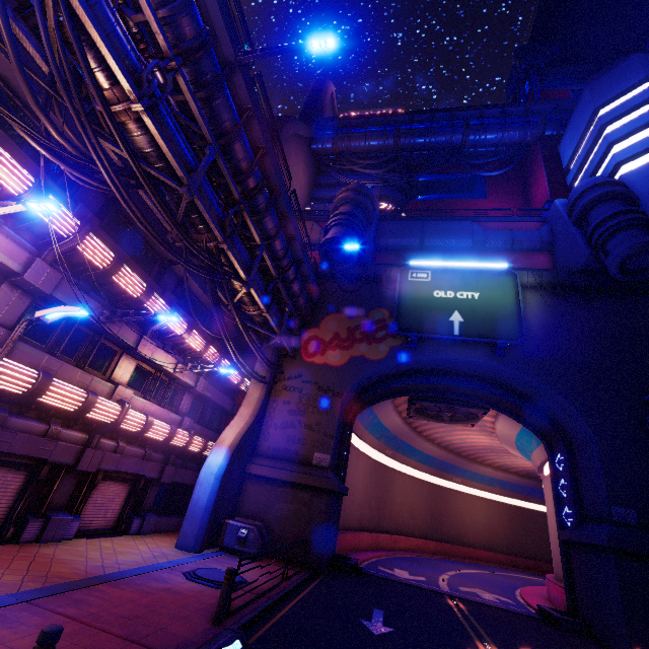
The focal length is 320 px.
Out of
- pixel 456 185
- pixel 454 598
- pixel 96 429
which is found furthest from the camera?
pixel 456 185

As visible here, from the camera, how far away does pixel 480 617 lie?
46.4 feet

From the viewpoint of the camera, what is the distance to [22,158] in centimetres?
942

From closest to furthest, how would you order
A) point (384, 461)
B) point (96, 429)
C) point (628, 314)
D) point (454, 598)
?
point (96, 429) < point (454, 598) < point (628, 314) < point (384, 461)

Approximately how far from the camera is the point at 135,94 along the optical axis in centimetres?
805

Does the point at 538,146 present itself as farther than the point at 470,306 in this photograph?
Yes

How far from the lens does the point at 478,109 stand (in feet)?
127

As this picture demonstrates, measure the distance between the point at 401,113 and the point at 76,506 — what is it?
48.1 m

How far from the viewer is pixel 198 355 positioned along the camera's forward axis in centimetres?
1792

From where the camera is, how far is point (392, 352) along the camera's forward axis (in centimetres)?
2078

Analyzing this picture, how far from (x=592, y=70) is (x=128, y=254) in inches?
2347

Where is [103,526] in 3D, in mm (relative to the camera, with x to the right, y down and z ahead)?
(-9340, 8567, 13742)

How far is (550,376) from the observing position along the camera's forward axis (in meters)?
18.4

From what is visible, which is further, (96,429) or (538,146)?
(538,146)

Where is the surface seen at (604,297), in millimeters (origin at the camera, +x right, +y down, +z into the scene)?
(17430, -1670, 20172)

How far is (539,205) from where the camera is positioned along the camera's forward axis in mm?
34781

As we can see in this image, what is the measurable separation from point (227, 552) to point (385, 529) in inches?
930

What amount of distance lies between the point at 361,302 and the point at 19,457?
18669mm

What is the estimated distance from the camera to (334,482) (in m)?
17.0

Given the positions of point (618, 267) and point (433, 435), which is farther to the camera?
point (433, 435)

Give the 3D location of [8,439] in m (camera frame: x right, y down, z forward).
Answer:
(-9.36, 3.41, 9.62)

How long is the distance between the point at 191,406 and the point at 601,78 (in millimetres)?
42943

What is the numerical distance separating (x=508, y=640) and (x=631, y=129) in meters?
33.6
